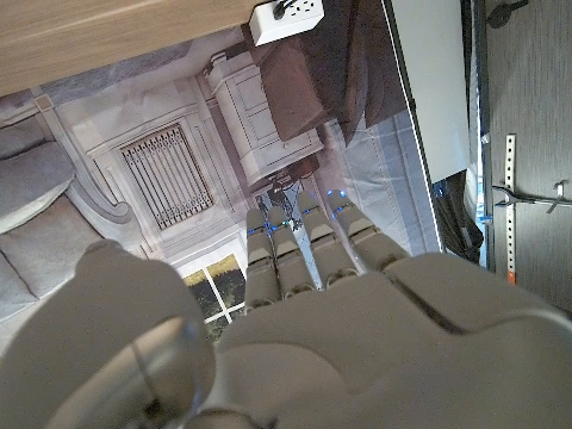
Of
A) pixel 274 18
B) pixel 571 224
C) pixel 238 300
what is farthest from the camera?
pixel 571 224

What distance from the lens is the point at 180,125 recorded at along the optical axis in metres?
0.577

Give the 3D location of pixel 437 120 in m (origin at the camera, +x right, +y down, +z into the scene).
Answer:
(0.884, -0.505, 1.680)

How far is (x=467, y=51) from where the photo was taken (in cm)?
160.2

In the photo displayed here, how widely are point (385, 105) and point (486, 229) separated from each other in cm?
163.9

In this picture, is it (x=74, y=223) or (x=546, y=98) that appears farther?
(x=546, y=98)

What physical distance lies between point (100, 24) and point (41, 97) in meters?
0.238

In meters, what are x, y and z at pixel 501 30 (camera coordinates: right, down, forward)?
(1.038, -0.825, 1.433)

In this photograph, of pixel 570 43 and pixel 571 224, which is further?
pixel 571 224

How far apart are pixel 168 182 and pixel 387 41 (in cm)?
61.2

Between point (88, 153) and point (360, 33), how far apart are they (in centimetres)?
66.9

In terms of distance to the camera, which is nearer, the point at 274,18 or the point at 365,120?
the point at 274,18

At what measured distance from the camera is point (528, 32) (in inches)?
53.15

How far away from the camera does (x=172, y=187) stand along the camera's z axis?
0.592m

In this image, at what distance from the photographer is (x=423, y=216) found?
81.3 centimetres

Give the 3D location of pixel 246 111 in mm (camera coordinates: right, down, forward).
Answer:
(-96, -218, 613)

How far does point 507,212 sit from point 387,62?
1544 millimetres

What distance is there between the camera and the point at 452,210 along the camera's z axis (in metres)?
2.019

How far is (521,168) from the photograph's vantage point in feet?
5.232

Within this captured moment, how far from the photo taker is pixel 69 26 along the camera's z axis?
35.5cm

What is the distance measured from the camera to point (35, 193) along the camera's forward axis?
0.506 metres

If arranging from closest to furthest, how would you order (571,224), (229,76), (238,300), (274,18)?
(274,18) < (229,76) < (238,300) < (571,224)

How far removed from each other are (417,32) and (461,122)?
0.559 meters
